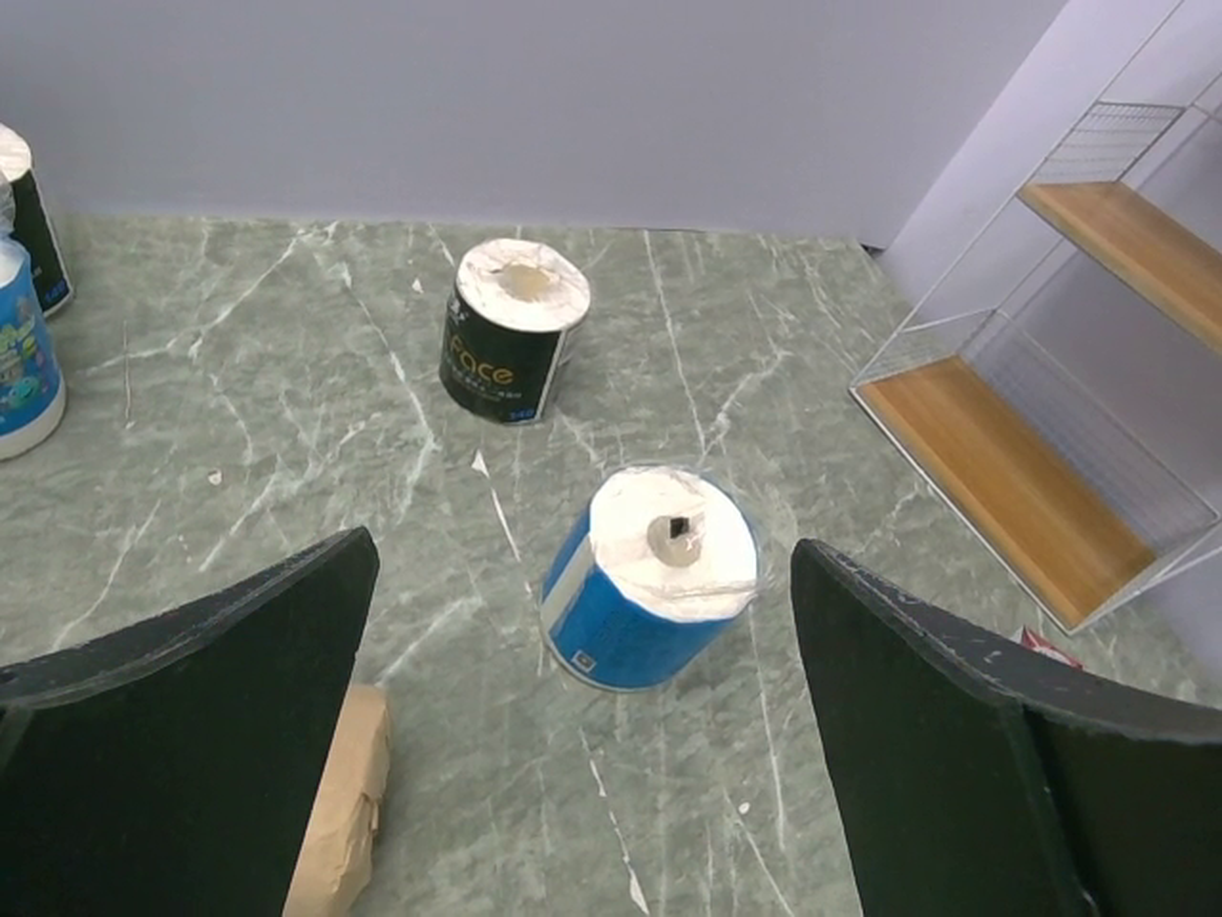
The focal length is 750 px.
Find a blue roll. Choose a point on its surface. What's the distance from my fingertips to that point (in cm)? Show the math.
Where the fingertips would meet: pixel (578, 552), depth ~ 14.9 cm
Blue roll: pixel (655, 572), depth ~ 41.9 cm
Ahead = object depth - fingertip depth = 41.9 - 14.9 = 27.0 cm
Right of the fingertips ~ 3.2 cm
Down from the fingertips ~ 4.3 cm
Straight-line distance = sqrt(ahead**2 + right**2 + down**2) = sqrt(27.0**2 + 3.2**2 + 4.3**2) = 27.5 cm
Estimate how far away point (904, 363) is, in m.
0.829
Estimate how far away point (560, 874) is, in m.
0.406
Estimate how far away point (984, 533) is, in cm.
68.8
